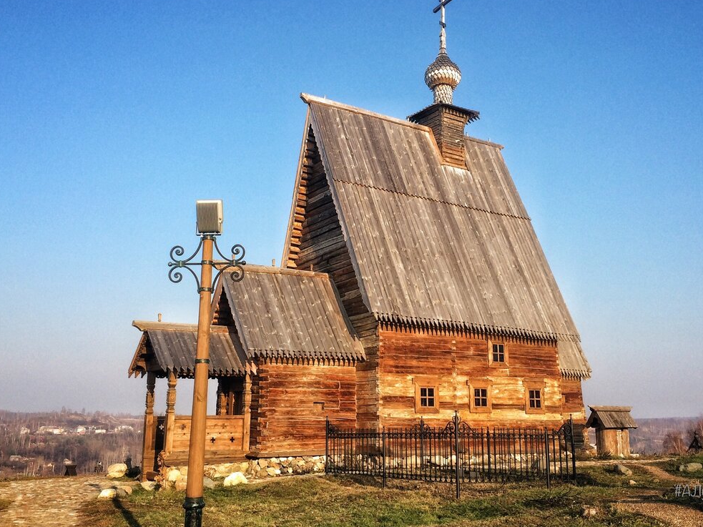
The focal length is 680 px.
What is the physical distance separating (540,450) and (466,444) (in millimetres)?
3663

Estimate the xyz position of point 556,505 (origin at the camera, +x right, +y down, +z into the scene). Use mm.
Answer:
(3883, 4588, 12725)

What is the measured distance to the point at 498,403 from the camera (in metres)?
25.6

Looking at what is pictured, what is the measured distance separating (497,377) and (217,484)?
11.8 m

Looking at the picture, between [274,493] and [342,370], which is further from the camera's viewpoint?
[342,370]

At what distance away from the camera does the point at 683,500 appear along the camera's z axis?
39.6 feet

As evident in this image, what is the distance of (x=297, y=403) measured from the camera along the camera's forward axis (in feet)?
72.3

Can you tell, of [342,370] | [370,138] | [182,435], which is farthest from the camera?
[370,138]

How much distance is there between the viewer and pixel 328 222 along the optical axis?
86.2 feet

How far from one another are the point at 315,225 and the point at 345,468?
34.1 feet

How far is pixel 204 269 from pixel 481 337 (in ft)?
57.5

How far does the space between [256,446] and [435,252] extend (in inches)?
397

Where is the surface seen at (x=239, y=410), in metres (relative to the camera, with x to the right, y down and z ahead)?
(-3.87, 5.06, 23.55)

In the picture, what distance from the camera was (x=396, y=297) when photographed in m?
23.6

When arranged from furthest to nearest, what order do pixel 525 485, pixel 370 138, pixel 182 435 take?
1. pixel 370 138
2. pixel 182 435
3. pixel 525 485

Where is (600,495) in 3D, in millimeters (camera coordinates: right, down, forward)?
(5142, 4787, 13819)

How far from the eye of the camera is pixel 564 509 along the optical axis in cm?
1195

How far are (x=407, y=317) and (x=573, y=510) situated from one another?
1217cm

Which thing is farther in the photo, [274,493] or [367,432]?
[367,432]

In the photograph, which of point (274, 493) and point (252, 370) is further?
point (252, 370)

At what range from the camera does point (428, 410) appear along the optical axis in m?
23.8

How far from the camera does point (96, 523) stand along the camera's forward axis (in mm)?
13391

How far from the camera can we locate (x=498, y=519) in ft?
38.0
